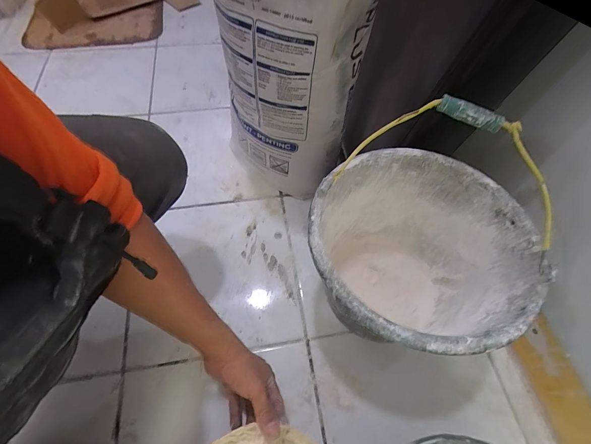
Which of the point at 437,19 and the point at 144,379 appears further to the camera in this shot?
the point at 437,19

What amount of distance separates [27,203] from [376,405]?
505mm

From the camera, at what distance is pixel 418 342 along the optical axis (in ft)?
0.978

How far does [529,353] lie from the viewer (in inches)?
18.79

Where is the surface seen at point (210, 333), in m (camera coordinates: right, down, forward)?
(-0.103, 0.135, 0.359)

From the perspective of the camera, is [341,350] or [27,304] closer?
[27,304]

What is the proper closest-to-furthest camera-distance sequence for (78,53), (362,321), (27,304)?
(27,304), (362,321), (78,53)

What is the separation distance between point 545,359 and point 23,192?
649 mm

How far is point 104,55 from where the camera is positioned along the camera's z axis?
2.811 ft

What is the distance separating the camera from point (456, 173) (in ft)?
1.397

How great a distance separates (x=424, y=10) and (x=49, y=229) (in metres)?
0.581

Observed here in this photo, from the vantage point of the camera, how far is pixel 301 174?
1.949 feet

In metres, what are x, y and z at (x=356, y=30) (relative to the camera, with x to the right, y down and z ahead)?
(0.082, -0.257, 0.397)

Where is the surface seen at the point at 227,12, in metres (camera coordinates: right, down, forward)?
(-0.089, -0.272, 0.385)

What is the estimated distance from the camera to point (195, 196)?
65.0 cm

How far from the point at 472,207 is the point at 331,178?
0.724ft

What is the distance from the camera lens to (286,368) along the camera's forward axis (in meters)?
0.488

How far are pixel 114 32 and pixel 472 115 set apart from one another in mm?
1084

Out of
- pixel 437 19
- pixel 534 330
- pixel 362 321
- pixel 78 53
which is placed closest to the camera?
pixel 362 321

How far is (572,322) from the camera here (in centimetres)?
41.3

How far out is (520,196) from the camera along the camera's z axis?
1.479 feet

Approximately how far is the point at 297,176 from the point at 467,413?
1.605ft
